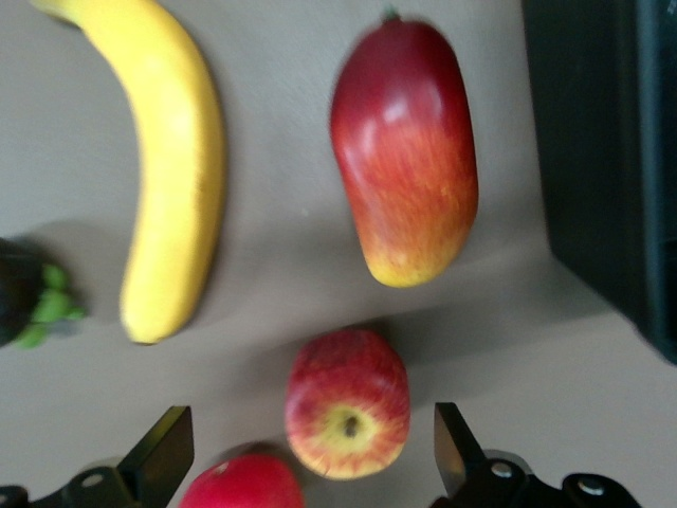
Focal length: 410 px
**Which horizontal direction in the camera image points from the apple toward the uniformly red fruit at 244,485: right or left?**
Left

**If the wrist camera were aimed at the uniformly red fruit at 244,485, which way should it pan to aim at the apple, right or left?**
Right

